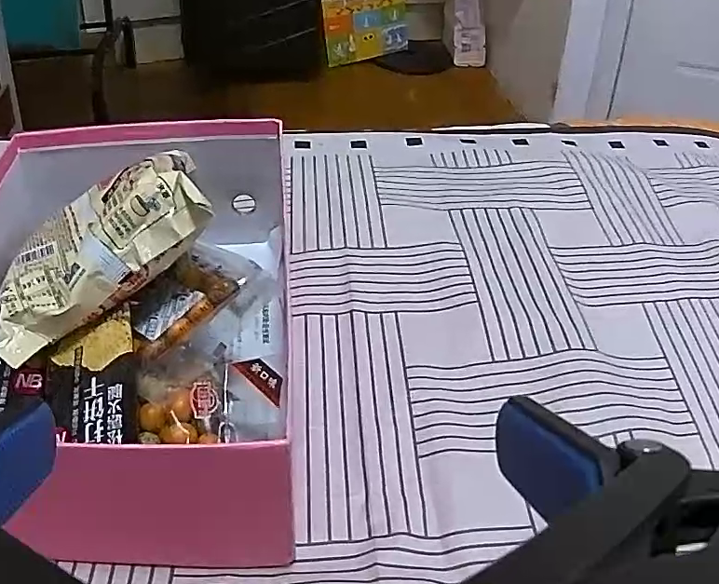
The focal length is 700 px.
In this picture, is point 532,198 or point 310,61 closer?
point 532,198

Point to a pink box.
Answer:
(158, 506)

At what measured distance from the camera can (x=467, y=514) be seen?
0.371m

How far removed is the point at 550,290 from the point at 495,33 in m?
1.497

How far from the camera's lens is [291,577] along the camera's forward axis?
33.5 cm

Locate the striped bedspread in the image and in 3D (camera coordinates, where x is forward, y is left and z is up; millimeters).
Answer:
(587, 301), at (511, -174, -9)

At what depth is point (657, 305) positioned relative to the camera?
0.507 meters

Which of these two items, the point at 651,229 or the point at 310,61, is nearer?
the point at 651,229

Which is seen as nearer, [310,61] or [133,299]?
[133,299]

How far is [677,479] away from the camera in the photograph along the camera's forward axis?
3.48 inches

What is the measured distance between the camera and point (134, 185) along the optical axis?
355 millimetres

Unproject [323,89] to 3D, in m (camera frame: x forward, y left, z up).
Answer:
(1.762, 0.088, 0.527)

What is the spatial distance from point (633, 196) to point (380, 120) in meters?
1.096

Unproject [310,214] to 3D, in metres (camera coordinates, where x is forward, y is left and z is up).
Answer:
(0.583, 0.041, 0.065)

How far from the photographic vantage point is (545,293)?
0.511m

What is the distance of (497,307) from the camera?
1.628ft

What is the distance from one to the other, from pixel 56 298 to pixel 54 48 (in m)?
1.412

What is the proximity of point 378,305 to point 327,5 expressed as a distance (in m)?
1.465

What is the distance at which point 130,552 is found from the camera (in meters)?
0.320

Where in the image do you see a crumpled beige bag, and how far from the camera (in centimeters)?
(112, 245), 34.6 centimeters
